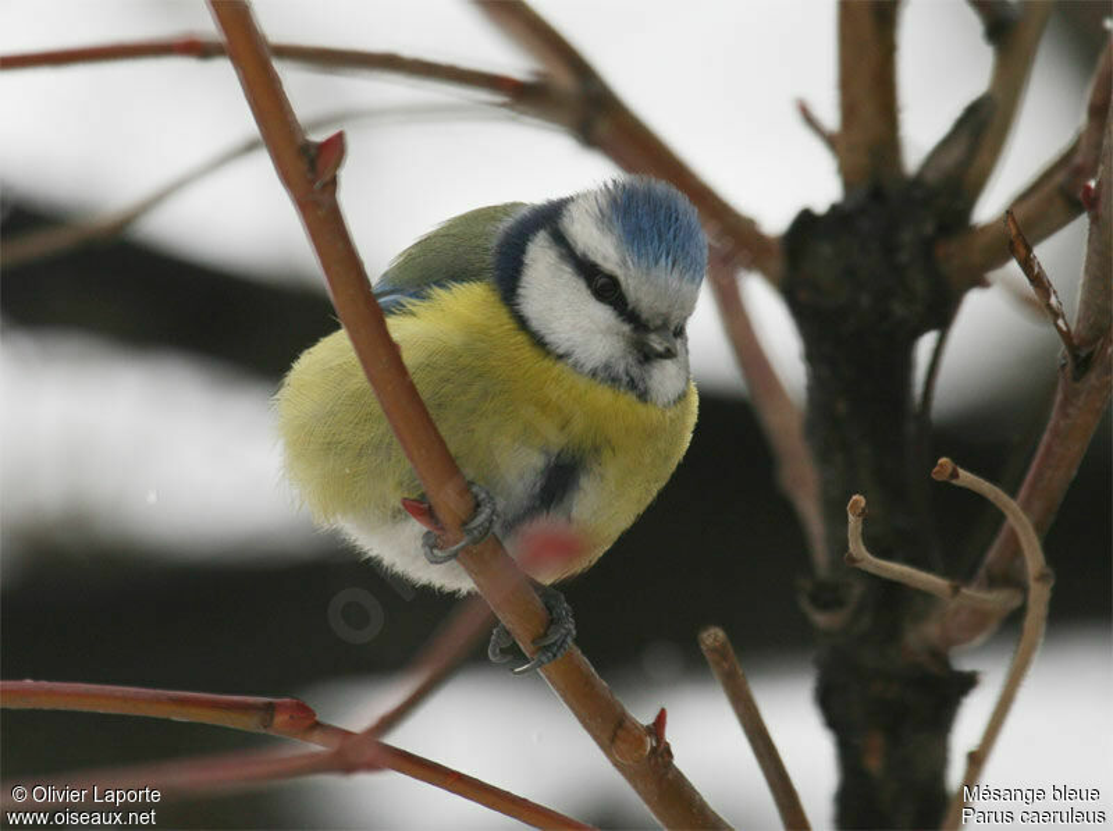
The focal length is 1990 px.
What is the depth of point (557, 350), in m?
0.302
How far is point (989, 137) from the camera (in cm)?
28.5
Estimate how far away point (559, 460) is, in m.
0.296
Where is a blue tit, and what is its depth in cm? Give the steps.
Pixel: (518, 377)
Endpoints: (326, 524), (701, 235)
Span in pixels = sqrt((701 - 326)^2 + (524 - 235)^2) = 473 px
Physical span: about 7.2 cm
Distance from the camera = focal length * physical span / span in pixels = 1990 * 7.2 / 473 = 30.3 cm
